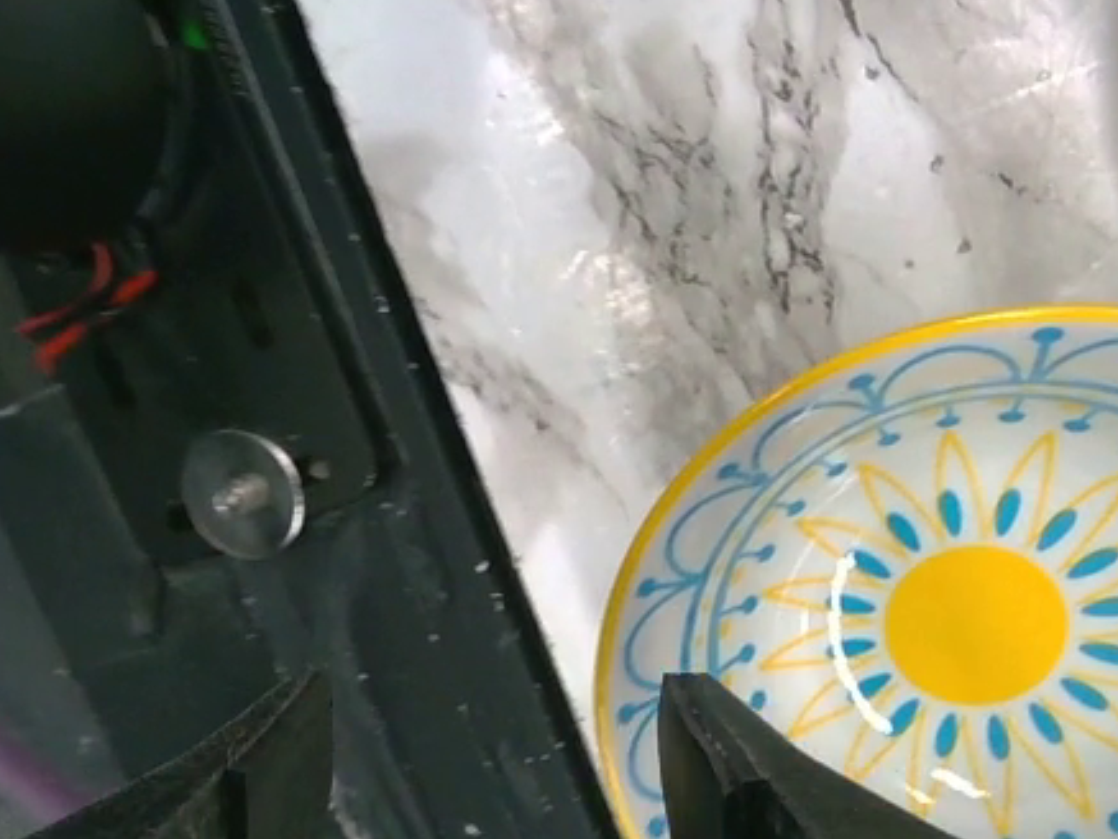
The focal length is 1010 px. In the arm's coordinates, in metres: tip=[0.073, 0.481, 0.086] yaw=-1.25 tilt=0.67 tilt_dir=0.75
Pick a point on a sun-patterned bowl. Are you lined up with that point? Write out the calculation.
Sun-patterned bowl: at (1024, 558)
Spot straight below the gripper: (607, 561)
Error right in the image ≈ 0.078 m
Error up in the image ≈ 0.010 m
Image right, in the arm's axes = (cos(yaw), sin(yaw)) = (cos(-1.25), sin(-1.25)) = (0.315, -0.949)
Image up, in the arm's axes = (-sin(yaw), cos(yaw)) = (0.949, 0.315)
Move = error right × image right + error up × image up = 0.078 × (0.315, -0.949) + 0.010 × (0.949, 0.315) = (0.034, -0.071) m
Target = tip + move = (0.073, 0.481) + (0.034, -0.071) = (0.107, 0.410) m
Length of the move = √(0.034² + (-0.071)²) = 0.079 m
Lined up (within 0.02 m)? 0.079 ≥ 0.02, so no
